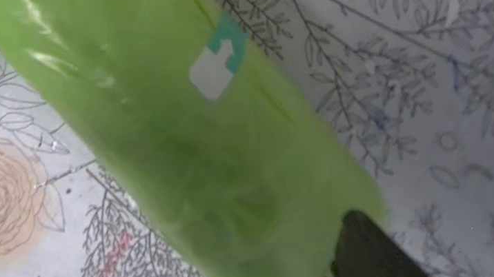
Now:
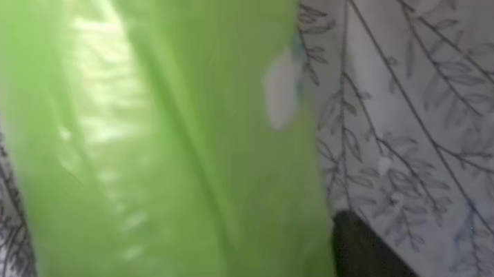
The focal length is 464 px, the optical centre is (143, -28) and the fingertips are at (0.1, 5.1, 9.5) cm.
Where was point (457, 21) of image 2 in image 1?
out of view
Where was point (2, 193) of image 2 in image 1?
[127, 216]
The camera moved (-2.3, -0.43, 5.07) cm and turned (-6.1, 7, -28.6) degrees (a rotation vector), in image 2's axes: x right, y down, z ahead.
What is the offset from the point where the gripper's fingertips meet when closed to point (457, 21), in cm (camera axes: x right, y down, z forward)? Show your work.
In image 1: out of view, so can't triangulate
Depth by eye: about 11.6 cm
Right of the camera = (x - centre x) * depth / focal length = (457 - 143) * 11.6 / 464 = 7.9 cm
Down from the camera = (y - centre y) * depth / focal length = (21 - (-28)) * 11.6 / 464 = 1.2 cm
From the fingertips = (right, down, depth) - fingertips = (7.9, 1.2, 11.6) - (0.1, 5.1, 9.5) = (7.8, -3.9, 2.1) cm
Between the fingers? no
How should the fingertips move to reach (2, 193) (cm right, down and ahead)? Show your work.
In image 1: (127, 216)
Lens distortion: small
With the camera's turn undone = (127, 216) rotated by (6.1, -7, 28.6) degrees = (-27, 114)
Disparity in y = 114 - 193 = -79 px
Pixels from centre = 114 - (-28) = 142 px
Depth = (focal length * move down - pixels from centre * move ahead) / disparity = (464 * (-0.43) - 142 * 5.07) / (-79) = (-199.52 - 719.94) / (-79) = -919.46 / (-79) = 11.6 cm
Right of the camera: about -3.5 cm
Down from the camera: about 5.2 cm
From the fingertips = (right, down, depth) - fingertips = (-3.5, 5.2, 11.6) - (0.1, 5.1, 9.5) = (-3.6, 0.1, 2.1) cm
Between the fingers? no
